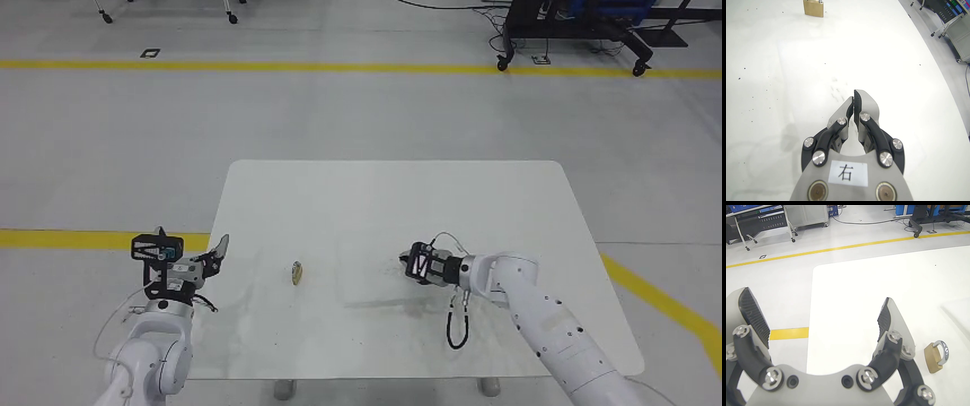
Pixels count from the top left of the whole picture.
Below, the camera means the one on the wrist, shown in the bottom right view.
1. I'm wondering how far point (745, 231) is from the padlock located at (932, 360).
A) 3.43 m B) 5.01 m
A
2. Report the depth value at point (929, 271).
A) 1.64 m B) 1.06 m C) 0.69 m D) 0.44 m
D
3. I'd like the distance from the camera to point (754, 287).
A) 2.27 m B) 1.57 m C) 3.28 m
B
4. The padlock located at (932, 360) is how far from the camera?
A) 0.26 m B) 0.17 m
A
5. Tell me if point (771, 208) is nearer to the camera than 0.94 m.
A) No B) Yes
A
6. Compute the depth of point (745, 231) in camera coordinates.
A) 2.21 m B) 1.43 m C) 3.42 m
A
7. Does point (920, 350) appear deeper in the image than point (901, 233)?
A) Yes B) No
B
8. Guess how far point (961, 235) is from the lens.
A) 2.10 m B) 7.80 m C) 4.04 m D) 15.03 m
A
